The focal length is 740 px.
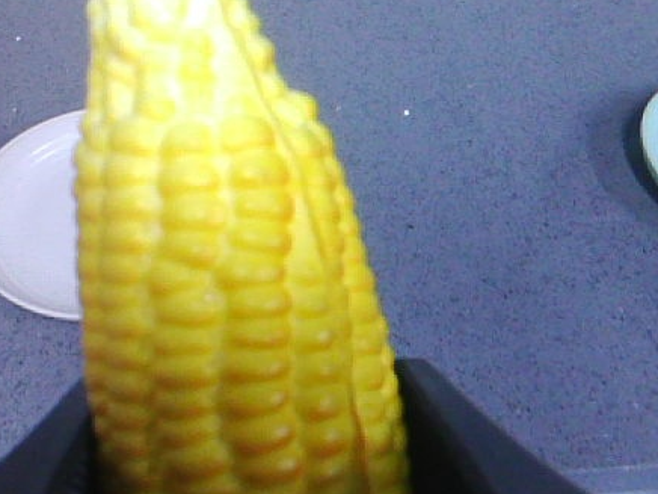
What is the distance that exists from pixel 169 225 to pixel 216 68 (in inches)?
0.85

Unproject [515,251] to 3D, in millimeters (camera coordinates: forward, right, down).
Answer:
(563, 135, 3)

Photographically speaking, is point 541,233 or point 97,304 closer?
point 97,304

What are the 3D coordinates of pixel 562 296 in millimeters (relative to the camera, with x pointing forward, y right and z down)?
(542, 162, 35)

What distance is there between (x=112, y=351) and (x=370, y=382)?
0.112ft

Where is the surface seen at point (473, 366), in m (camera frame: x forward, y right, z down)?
(0.502, 0.093, 0.078)

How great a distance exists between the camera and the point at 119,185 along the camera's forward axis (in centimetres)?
9.1

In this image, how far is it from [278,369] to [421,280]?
0.45m

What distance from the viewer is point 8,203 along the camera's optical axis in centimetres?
53.3

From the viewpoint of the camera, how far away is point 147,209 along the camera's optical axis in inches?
3.57

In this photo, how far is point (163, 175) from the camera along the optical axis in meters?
0.09

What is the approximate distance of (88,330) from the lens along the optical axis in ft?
0.32

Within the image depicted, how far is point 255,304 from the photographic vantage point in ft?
0.30

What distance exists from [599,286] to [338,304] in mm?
491

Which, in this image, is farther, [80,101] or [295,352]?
[80,101]

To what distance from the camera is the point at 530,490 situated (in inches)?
3.26

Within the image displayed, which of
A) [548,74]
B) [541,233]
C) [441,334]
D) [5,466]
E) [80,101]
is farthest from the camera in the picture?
[548,74]

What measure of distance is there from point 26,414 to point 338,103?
1.177 ft

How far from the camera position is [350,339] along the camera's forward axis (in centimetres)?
9.9

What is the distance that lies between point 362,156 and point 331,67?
0.375ft

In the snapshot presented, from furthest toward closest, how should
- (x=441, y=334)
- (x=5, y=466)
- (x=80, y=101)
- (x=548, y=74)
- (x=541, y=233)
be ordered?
(x=548, y=74) → (x=80, y=101) → (x=541, y=233) → (x=441, y=334) → (x=5, y=466)

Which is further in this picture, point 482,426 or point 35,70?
point 35,70

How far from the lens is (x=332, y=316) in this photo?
9.6 centimetres
